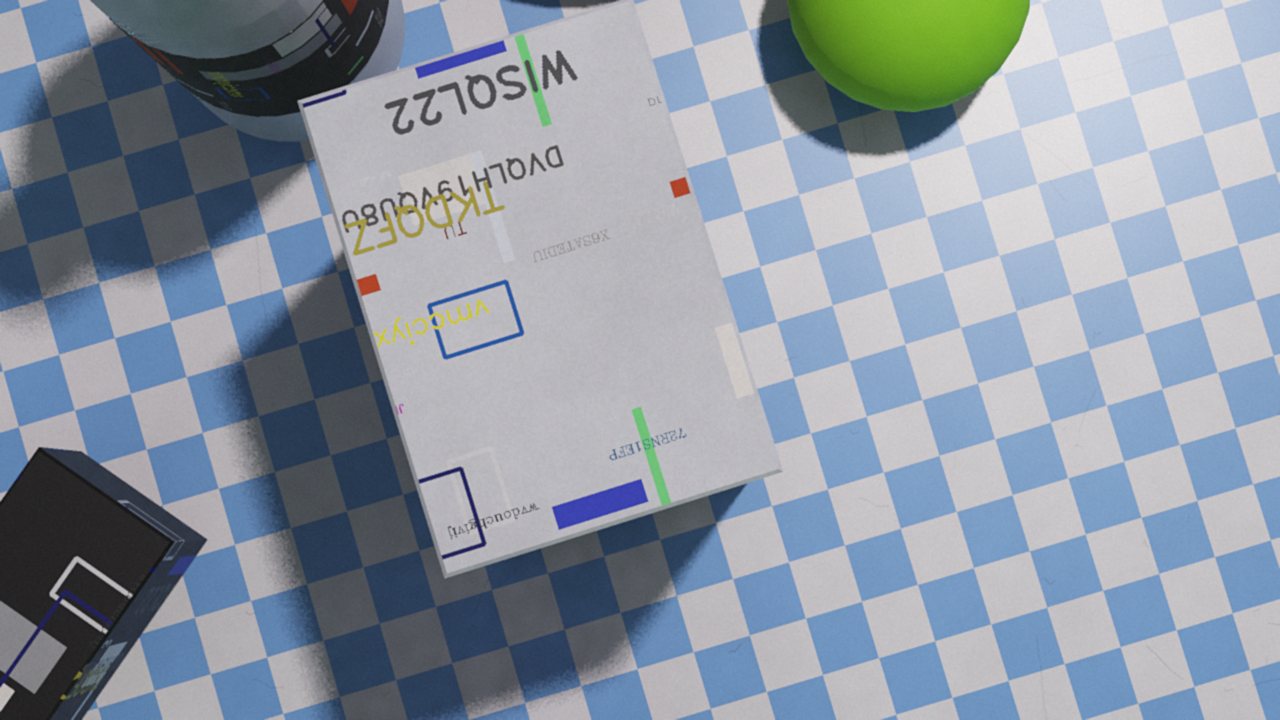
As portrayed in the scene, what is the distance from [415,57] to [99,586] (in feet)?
0.52

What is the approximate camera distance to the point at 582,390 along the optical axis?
456 millimetres

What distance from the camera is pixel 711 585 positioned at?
24.14 inches

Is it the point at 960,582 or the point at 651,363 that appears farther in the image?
the point at 960,582

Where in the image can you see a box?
(539, 287)

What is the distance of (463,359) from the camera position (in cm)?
45.7

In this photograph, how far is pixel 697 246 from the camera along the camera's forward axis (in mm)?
458

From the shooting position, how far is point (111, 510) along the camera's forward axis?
1.871ft

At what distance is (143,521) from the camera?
0.57 meters

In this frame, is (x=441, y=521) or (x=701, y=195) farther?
(x=701, y=195)

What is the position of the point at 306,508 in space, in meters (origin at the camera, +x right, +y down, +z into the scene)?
(-0.086, 0.038, 0.615)

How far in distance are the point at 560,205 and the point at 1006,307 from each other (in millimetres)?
194

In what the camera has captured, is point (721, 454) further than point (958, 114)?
No

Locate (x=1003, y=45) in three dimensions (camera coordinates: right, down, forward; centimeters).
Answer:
(8.8, -7.7, 58.1)

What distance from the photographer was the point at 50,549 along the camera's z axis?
1.870 feet

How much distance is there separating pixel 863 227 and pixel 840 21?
0.07 metres

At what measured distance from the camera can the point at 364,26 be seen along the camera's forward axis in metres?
0.56

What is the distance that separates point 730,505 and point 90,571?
0.16 metres
